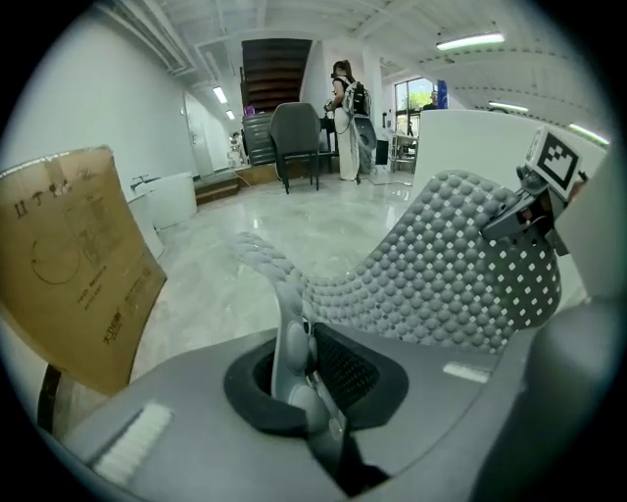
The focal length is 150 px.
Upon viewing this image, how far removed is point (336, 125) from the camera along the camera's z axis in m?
1.50

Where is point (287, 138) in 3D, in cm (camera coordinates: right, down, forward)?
(-22.4, -93.5, 105.8)

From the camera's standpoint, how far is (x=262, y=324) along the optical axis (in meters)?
0.36

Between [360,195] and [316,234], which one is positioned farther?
[360,195]

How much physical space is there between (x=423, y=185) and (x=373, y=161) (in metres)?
2.09

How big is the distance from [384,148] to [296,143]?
1795mm

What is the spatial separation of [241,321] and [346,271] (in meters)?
0.37

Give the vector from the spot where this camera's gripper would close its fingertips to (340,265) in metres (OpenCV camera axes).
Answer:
(0.088, 0.003, 0.426)

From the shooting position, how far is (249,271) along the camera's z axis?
54.0 cm

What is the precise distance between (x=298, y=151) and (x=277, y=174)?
1147 millimetres

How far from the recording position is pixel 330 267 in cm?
53.2

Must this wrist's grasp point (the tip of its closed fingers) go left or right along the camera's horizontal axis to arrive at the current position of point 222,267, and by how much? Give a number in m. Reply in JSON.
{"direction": "left", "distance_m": 0.395}

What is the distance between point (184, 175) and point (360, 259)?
5.363 feet

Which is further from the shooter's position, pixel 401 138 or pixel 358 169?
pixel 401 138

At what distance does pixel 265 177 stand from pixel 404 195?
1960mm

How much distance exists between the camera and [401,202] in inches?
41.57

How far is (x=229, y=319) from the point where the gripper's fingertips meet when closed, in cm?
39.6

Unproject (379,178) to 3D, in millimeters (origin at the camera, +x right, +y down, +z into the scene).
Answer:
(939, -1023, 1904)

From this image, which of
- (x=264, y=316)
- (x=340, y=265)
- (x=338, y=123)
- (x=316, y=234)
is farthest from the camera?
(x=338, y=123)

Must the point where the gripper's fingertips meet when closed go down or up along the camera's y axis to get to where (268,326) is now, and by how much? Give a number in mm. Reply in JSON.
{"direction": "down", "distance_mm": 149}

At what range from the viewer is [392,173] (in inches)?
95.53

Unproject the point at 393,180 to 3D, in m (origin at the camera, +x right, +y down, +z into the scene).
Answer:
(1.093, -0.958, 1.793)

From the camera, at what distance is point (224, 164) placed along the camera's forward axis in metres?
4.37

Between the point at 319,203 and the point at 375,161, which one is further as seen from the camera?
the point at 375,161

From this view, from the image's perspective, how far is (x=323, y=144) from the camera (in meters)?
2.27

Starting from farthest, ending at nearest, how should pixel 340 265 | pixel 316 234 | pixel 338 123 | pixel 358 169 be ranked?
pixel 358 169
pixel 338 123
pixel 316 234
pixel 340 265

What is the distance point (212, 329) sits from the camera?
0.34m
